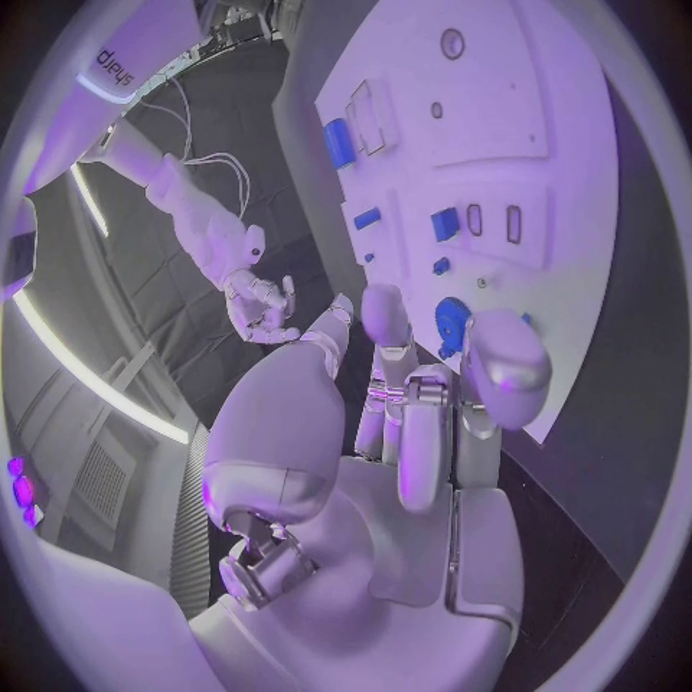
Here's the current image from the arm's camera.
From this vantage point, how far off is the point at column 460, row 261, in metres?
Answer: About 0.185 metres.
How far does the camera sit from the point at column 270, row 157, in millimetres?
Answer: About 763 millimetres.
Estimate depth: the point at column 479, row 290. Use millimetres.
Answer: About 178 millimetres.
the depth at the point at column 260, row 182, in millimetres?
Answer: About 800 millimetres.
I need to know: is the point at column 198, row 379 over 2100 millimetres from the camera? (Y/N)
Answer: N.
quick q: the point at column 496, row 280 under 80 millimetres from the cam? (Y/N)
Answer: N.
